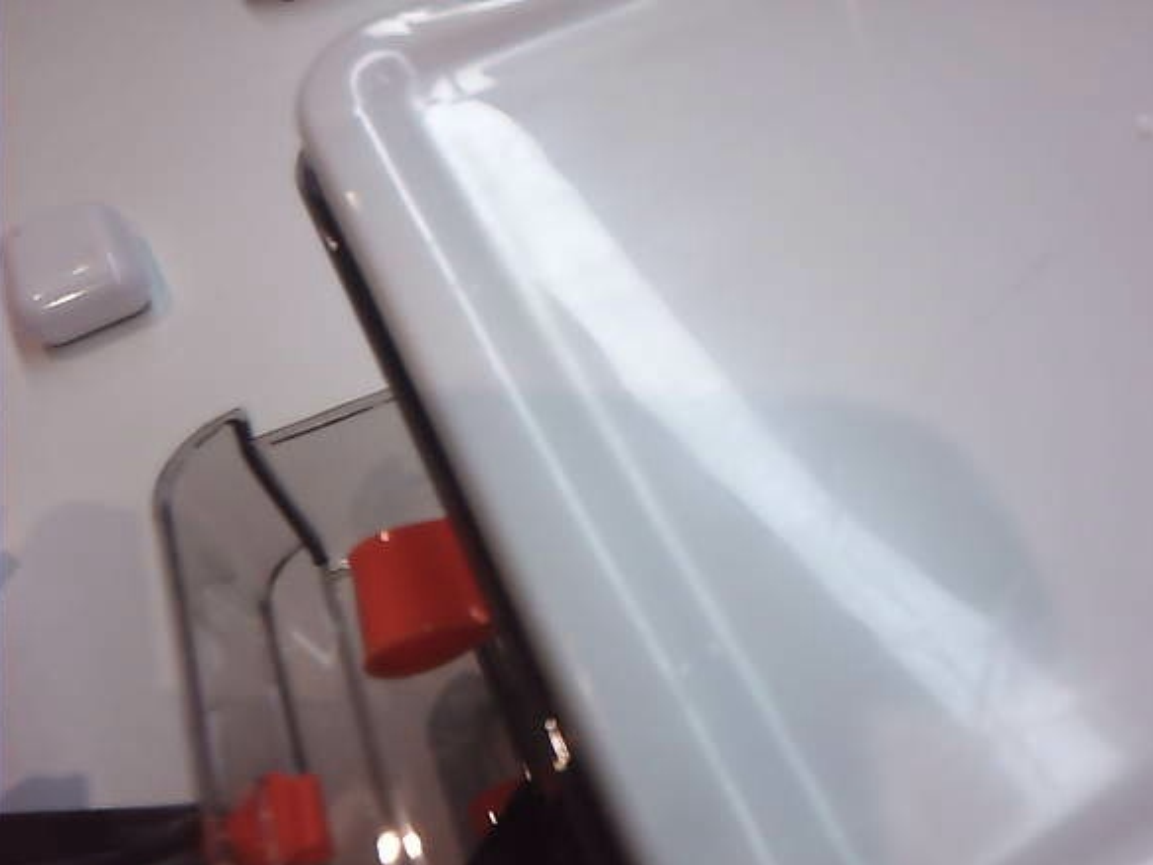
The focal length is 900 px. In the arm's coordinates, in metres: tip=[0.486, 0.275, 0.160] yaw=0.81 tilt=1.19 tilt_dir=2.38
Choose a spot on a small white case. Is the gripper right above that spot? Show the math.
Small white case: at (76, 261)
Where the gripper would land: (553, 820)
Gap right in the image ≈ -0.188 m
Gap up in the image ≈ 0.209 m
Image right, in the arm's axes = (cos(yaw), sin(yaw)) = (cos(0.81), sin(0.81)) = (0.689, 0.724)
Image up, in the arm's axes = (-sin(yaw), cos(yaw)) = (-0.724, 0.689)
Move = gap right · image right + gap up · image up = -0.188 · (0.689, 0.724) + 0.209 · (-0.724, 0.689) = (-0.281, 0.008) m
New position = tip + move = (0.486, 0.275) + (-0.281, 0.008) = (0.205, 0.283) m
Length of the move = √((-0.281)² + 0.008²) = 0.281 m
Lined up (within 0.02 m)? 0.281 ≥ 0.02, so no
